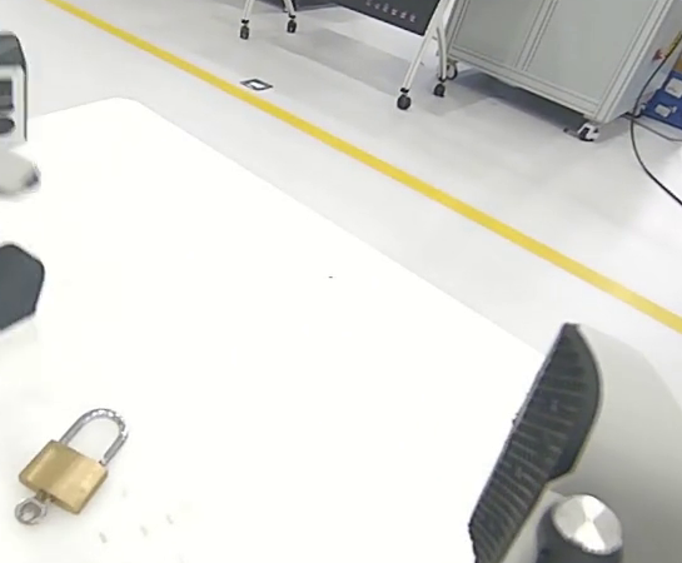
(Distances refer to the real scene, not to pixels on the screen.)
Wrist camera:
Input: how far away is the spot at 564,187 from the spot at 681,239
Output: 1.5ft
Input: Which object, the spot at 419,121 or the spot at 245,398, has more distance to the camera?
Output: the spot at 419,121
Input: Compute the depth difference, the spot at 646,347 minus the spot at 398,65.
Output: -4.6ft
